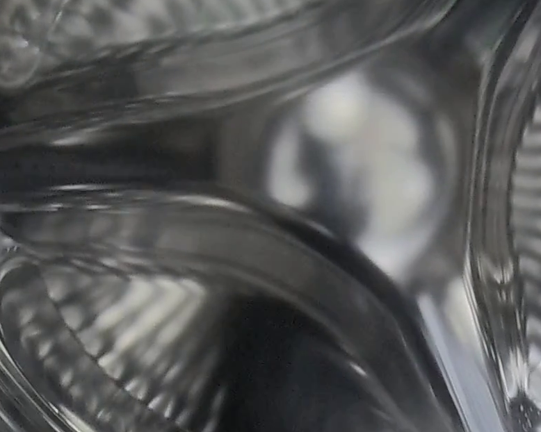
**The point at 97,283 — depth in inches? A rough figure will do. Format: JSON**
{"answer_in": 7}

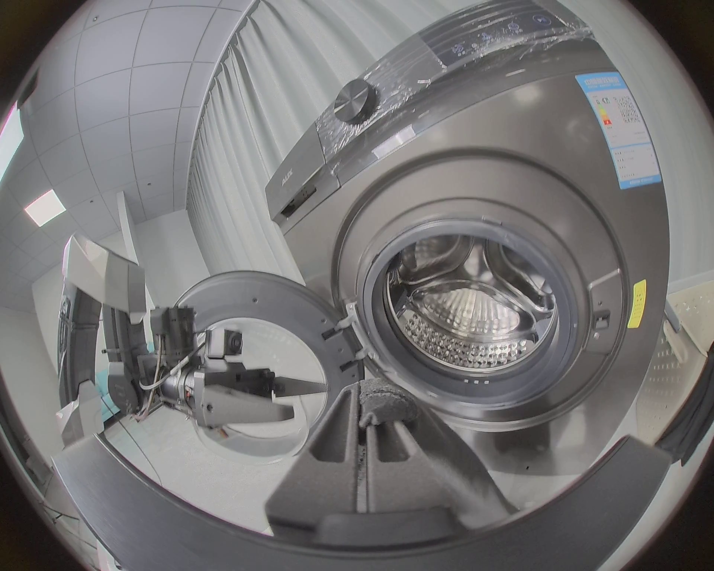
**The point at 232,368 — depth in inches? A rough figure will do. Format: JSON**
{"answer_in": 7}

